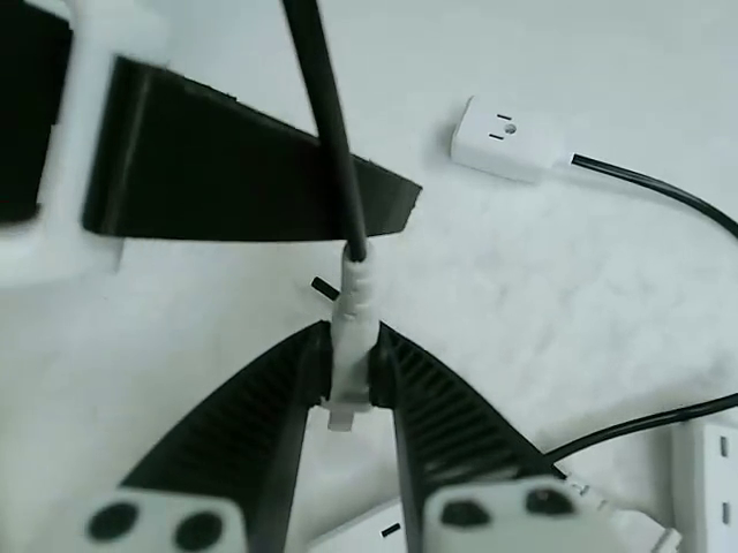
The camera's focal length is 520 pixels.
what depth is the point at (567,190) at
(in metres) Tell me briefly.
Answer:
Roughly 0.266 meters.
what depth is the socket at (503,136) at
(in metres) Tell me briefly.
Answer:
Roughly 0.257 meters.
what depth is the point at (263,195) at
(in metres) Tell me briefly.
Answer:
Roughly 0.092 meters.
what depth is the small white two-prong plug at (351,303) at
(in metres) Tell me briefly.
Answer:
Roughly 0.126 meters.
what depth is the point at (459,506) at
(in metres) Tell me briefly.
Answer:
Roughly 0.076 meters.
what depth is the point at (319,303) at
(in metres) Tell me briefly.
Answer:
Roughly 0.251 meters.
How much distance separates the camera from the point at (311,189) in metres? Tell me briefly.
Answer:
Looks like 0.100 meters.
